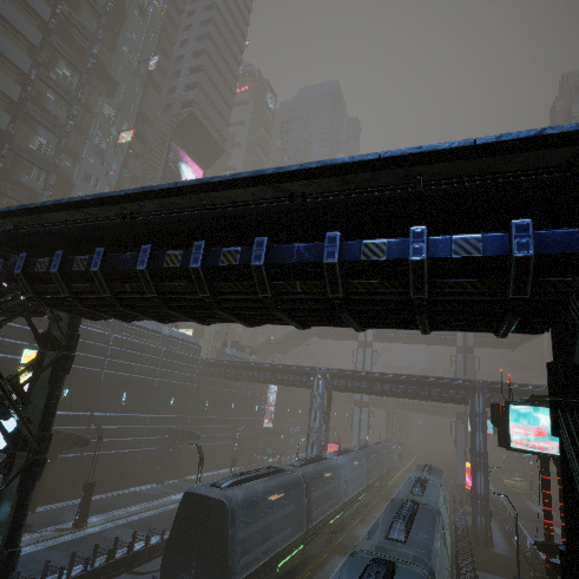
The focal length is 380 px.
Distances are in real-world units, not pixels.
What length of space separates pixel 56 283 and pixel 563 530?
15.2 metres

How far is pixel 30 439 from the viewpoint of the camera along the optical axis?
10560mm

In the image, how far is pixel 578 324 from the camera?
18.3 ft

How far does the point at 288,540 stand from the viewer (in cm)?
1769

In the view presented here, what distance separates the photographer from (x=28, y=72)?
111 ft

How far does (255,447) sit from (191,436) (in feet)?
60.5

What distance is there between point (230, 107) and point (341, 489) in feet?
189

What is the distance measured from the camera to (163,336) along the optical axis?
116 ft

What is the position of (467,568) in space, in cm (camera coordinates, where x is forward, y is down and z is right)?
(2172, 1611, 1023)

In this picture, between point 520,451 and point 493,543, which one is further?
point 493,543

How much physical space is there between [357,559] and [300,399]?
191 feet

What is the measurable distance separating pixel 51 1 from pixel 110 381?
3884cm

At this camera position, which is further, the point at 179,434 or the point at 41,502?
the point at 179,434

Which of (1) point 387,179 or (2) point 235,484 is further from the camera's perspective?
(2) point 235,484

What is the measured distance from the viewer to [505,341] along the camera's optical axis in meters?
53.6

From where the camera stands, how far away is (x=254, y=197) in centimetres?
729

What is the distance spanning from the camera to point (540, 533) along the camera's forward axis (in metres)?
34.1

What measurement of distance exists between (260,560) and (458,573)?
35.3 ft

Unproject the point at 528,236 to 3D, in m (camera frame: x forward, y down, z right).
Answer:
(5.14, -0.71, 3.21)

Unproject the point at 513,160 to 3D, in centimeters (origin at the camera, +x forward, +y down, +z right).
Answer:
(549, -184, 320)

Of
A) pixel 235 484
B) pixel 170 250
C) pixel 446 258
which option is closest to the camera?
pixel 446 258

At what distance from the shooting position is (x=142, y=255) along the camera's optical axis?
7.76 meters

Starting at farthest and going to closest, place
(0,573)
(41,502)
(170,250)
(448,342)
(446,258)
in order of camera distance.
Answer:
1. (448,342)
2. (41,502)
3. (0,573)
4. (170,250)
5. (446,258)
